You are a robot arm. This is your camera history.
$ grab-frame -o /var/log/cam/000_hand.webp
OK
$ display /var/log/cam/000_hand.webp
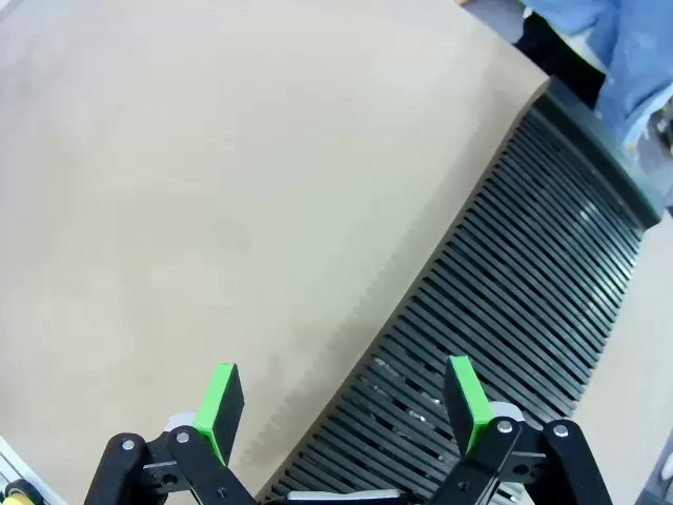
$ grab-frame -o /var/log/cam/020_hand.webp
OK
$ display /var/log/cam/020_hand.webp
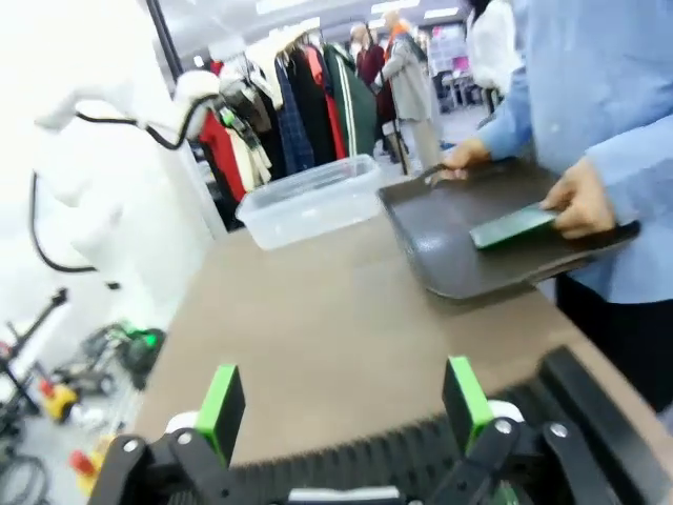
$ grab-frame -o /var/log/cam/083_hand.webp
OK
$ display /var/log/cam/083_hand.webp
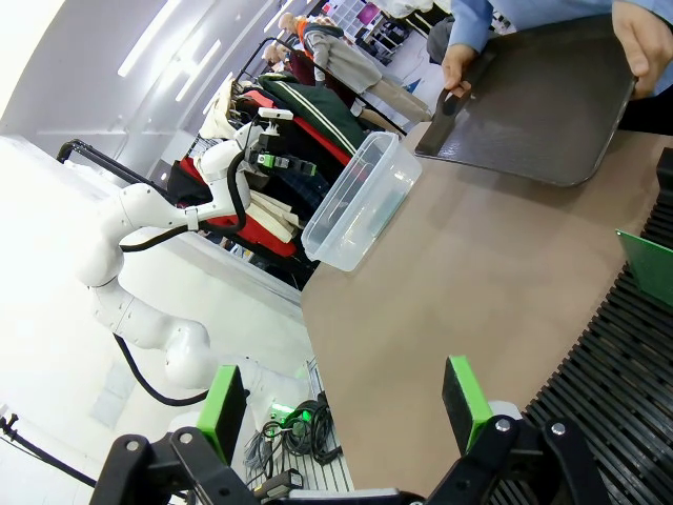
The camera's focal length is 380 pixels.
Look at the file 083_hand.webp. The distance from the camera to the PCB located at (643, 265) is 0.232 m.
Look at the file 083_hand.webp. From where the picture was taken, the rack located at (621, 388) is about 0.235 m away.
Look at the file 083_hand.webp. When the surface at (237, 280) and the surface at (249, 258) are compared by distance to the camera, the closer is the surface at (237, 280).
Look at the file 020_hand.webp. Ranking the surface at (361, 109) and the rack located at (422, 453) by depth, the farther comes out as the surface at (361, 109).
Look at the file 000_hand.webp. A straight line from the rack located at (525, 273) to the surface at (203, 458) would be 0.253 m long.
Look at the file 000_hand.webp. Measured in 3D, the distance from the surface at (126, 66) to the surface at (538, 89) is 0.369 m.
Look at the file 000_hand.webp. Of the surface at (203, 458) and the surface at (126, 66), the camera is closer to the surface at (203, 458).
